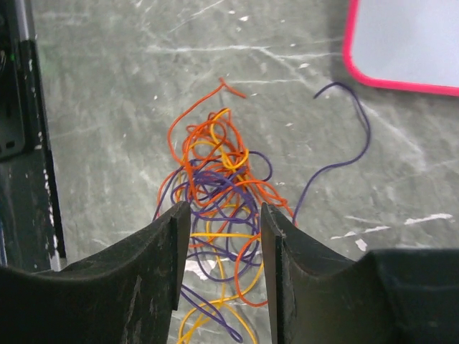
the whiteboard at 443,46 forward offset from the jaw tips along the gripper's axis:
102 millimeters
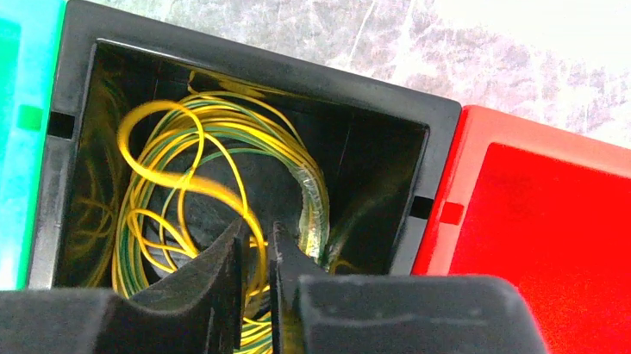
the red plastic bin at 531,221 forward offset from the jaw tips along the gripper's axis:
35 millimeters
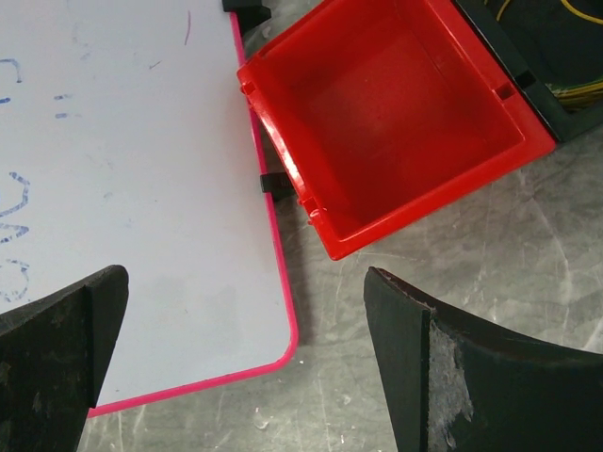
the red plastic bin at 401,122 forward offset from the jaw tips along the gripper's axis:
162 millimeters
